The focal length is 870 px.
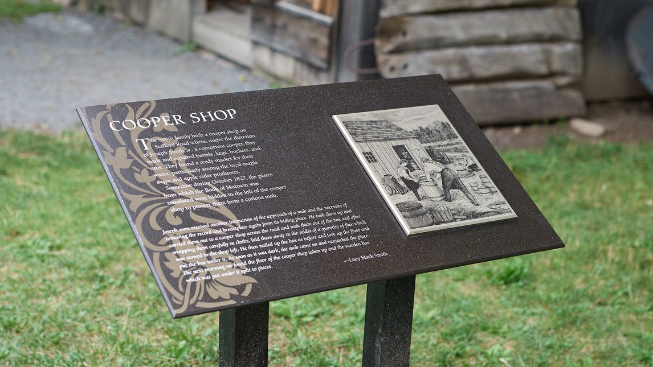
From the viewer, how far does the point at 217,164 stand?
242cm

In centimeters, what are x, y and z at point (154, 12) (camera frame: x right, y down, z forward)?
(-192, -190, 962)

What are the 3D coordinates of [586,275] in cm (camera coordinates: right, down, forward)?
(132, 47, 441)

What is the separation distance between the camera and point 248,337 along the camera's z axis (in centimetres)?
250

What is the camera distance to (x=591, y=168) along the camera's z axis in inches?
236

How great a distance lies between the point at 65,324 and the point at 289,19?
4285mm

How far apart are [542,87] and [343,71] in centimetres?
161

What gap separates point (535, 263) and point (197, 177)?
2.64 m

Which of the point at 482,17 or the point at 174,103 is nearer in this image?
the point at 174,103

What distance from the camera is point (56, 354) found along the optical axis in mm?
3442

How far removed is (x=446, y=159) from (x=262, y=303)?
2.43 ft

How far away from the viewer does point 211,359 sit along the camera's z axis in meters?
3.55

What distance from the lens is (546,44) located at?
22.9 ft

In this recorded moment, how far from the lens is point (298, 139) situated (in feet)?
8.53

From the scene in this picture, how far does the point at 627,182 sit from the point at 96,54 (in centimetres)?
530

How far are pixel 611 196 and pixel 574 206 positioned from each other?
37cm

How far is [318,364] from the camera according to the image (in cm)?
356

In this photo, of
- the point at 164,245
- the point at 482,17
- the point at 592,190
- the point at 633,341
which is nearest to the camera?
the point at 164,245

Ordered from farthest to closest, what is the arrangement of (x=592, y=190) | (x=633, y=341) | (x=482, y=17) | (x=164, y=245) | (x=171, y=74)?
(x=171, y=74) → (x=482, y=17) → (x=592, y=190) → (x=633, y=341) → (x=164, y=245)

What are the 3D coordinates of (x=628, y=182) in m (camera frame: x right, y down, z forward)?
(2.01, 0.00, 5.77)

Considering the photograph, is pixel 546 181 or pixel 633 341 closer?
pixel 633 341

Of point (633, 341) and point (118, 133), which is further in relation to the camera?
point (633, 341)

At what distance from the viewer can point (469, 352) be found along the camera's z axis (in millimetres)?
3723
